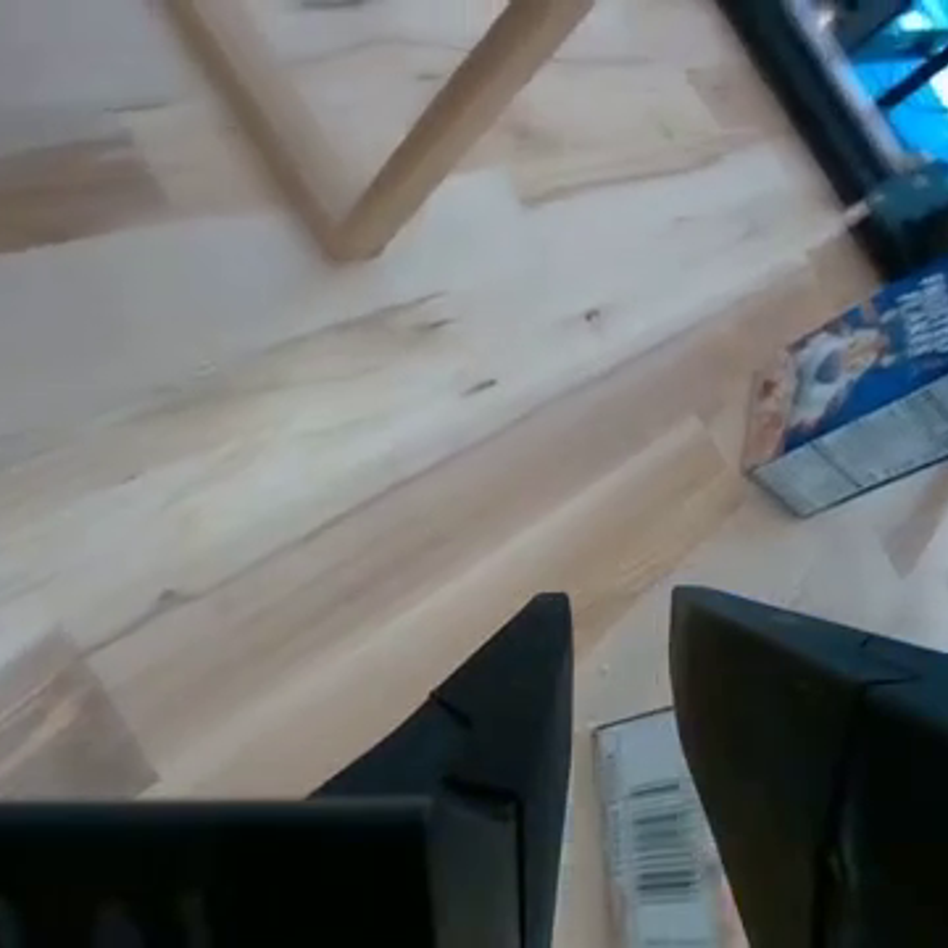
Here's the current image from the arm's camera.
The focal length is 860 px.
Query: Hey, is the box near (920, 377) within 50 cm of your fingertips right now?
Result: yes
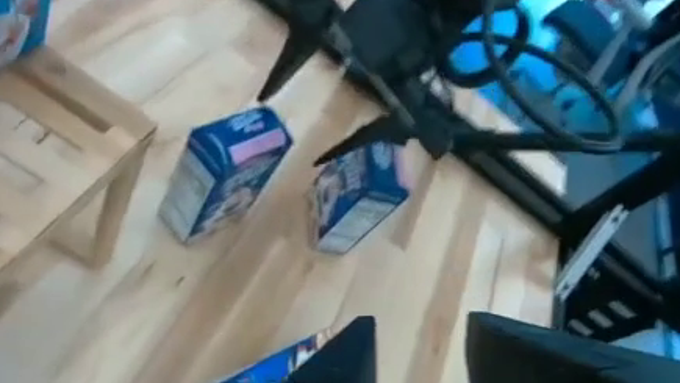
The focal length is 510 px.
Query: Hey, is the blue cereal box near (238, 146) within 70 cm of your fingertips right now?
Result: yes
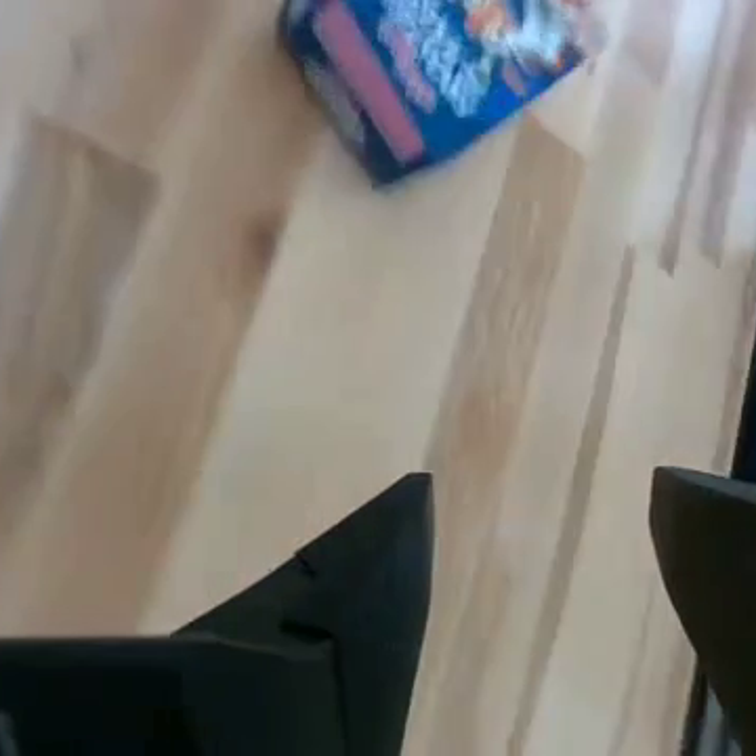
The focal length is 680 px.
Query: Hey, is the blue box near (418, 76) within 13 cm of your fingertips right now?
Result: no
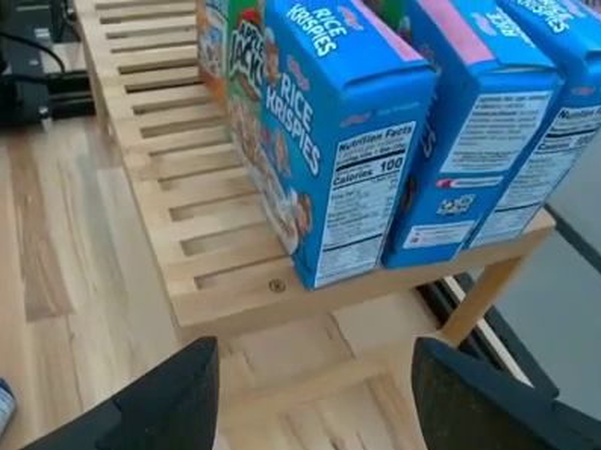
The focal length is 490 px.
Query: Hey, is the blue box near (594, 50) within 10 cm of your fingertips right now?
Result: no
